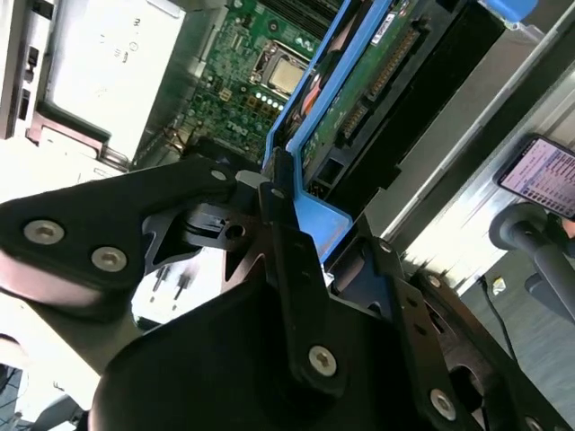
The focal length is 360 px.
1. Checking: how far is the point at (480, 238) from my camera right now in centimeters?
54.1 centimetres
2. Tell me if the point at (225, 180) is beyond 5 centimetres from the camera. Write 1 for yes and 0 for no.
1
3. Can you tell how far the point at (448, 258) is from the camera in centimeters?
56.1 centimetres
4. Depth-wise, the point at (492, 398) or the point at (254, 160): which comes first?
the point at (492, 398)
5. How far away from the viewer does the point at (228, 92) sit in centimeters?
41.3 centimetres
6. I'd like the distance from the camera to the point at (101, 229). (Unit: centimeters)
7.2 centimetres
